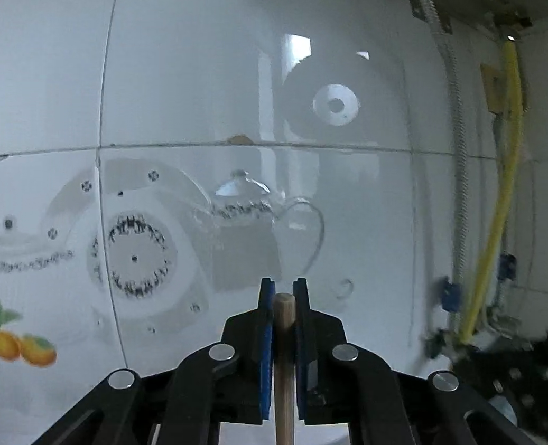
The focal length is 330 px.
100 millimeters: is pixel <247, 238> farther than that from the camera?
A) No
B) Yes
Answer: B)
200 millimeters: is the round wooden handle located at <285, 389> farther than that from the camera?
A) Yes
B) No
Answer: B)
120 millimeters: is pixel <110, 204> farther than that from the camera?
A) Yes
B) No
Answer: A)
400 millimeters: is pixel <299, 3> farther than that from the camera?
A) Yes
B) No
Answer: B)
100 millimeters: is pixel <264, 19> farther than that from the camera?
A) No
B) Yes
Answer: B)
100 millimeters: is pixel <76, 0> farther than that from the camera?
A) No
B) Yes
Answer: B)
